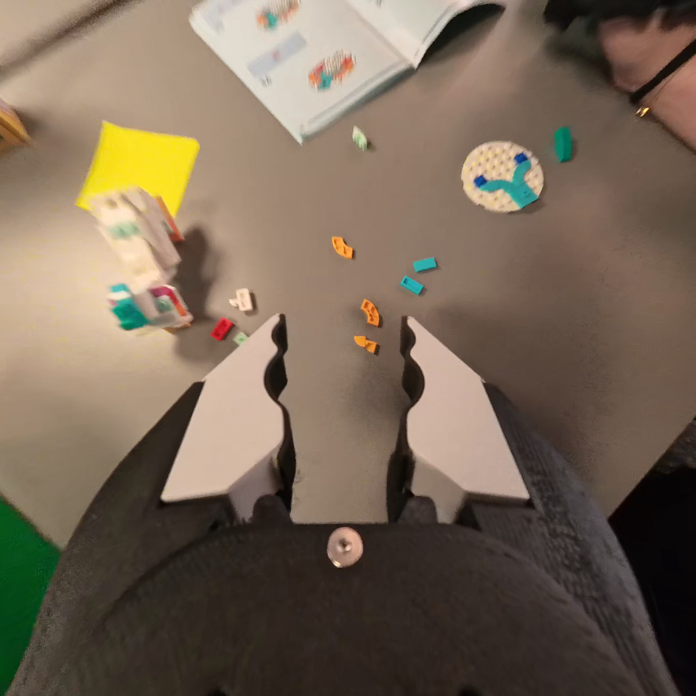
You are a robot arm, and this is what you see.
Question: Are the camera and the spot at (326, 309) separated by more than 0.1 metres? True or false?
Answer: True

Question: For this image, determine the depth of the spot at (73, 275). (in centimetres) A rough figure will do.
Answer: Approximately 22 centimetres

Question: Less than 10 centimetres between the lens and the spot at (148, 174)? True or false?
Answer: False

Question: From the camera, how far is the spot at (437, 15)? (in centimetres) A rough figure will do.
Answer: Approximately 25 centimetres

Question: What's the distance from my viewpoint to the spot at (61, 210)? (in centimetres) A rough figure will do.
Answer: Approximately 23 centimetres

